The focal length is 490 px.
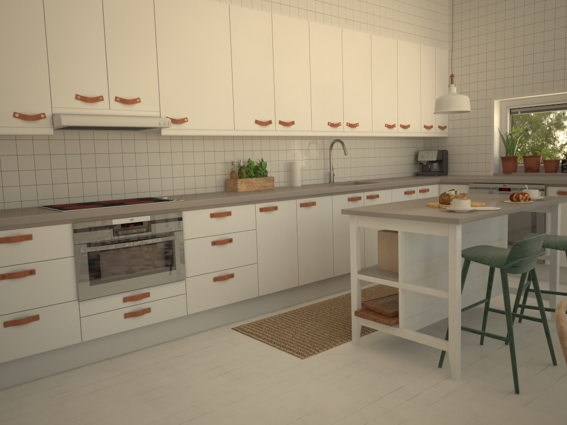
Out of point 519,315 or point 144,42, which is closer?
point 519,315

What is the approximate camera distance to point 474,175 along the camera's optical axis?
5315 millimetres

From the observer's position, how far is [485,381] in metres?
2.55

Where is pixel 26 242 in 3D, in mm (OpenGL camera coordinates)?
(-1370, -180, -2616)

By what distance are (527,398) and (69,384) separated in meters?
2.36

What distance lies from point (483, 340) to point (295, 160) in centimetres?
229

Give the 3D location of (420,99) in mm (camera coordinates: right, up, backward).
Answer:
(1453, 1162, -5205)

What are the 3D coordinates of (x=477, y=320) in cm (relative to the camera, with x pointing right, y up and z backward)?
(137, -79, -347)

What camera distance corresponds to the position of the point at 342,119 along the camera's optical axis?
4454 mm

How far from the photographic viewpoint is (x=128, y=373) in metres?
2.80

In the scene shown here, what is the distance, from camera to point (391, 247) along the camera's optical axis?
2.98 meters

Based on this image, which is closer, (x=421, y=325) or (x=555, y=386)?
(x=555, y=386)

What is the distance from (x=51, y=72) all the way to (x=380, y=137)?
3445 mm

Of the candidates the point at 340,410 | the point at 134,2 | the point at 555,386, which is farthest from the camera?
the point at 134,2

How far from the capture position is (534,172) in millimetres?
4930

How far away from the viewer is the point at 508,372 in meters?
2.65

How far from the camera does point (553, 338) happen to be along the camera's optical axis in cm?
310

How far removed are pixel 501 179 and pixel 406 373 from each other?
263 centimetres

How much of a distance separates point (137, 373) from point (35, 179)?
1395mm

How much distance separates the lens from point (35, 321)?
2.67m

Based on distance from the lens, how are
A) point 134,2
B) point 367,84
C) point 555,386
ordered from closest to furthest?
point 555,386 < point 134,2 < point 367,84

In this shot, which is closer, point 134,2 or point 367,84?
point 134,2

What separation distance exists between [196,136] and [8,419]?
2.29 metres
